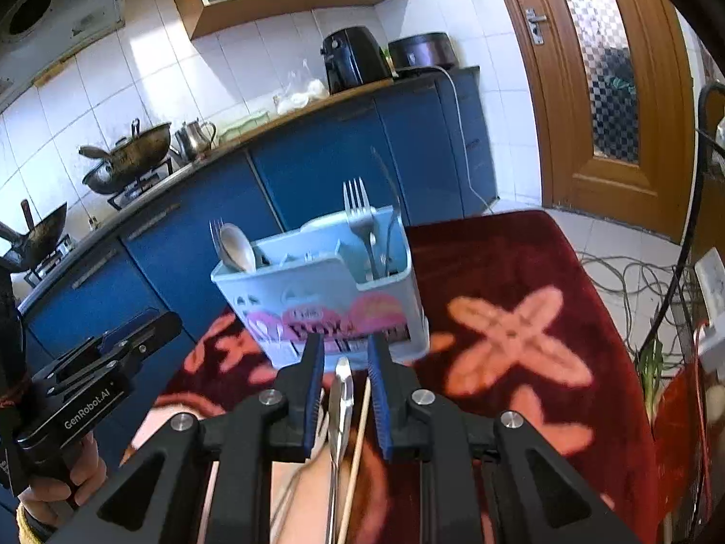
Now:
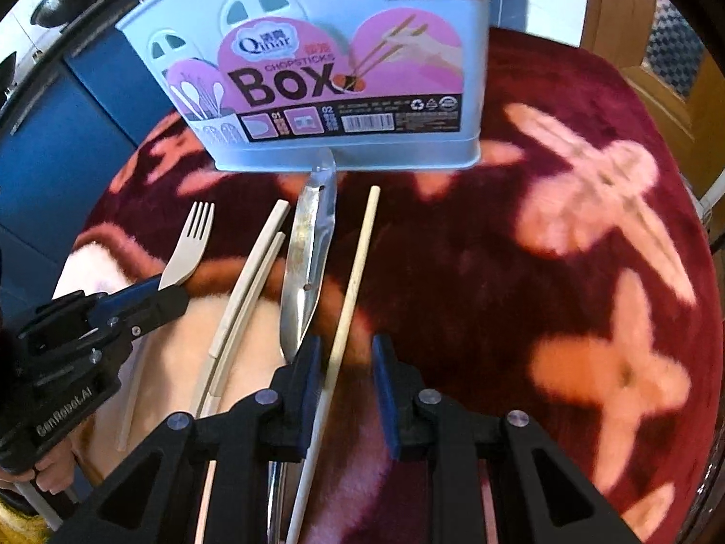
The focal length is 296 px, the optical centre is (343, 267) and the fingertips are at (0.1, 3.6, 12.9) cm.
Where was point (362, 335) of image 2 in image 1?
[369, 451]
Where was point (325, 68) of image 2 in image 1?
[337, 324]
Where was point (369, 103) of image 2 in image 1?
[361, 335]
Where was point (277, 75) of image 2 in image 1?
[313, 326]
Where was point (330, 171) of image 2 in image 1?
[345, 371]
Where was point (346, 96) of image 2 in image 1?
[349, 335]
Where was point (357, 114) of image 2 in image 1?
[355, 340]
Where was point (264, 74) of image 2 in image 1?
[306, 326]
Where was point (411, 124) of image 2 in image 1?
[384, 341]
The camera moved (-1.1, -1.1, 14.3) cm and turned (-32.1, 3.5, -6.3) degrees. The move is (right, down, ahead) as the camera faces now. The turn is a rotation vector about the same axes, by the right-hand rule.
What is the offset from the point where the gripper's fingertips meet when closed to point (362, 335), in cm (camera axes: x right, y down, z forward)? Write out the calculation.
In image 1: (369, 451)
Lens distortion: too large to triangulate
Depth: about 12.1 cm
Right of the camera = (x - centre x) * depth / focal length = (362 - 343) * 12.1 / 296 = 0.8 cm
Down from the camera = (y - centre y) * depth / focal length = (335 - 267) * 12.1 / 296 = 2.8 cm
From the fingertips = (right, down, depth) - fingertips = (0.8, 2.8, 12.1) - (0.1, 3.6, 12.9) = (0.7, -0.8, -0.8) cm
Would closing now pinch that exact spot? yes
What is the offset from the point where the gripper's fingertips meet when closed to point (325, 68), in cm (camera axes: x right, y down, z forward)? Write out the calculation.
In image 1: (337, 324)
Lens distortion: too large to triangulate
Depth: about 11.0 cm
Right of the camera: about -0.8 cm
Down from the camera: about -8.9 cm
From the fingertips = (right, down, depth) - fingertips = (-0.8, -8.9, 11.0) - (0.1, 3.6, 12.9) = (-0.9, -12.5, -1.9) cm
Would closing now pinch that exact spot? no
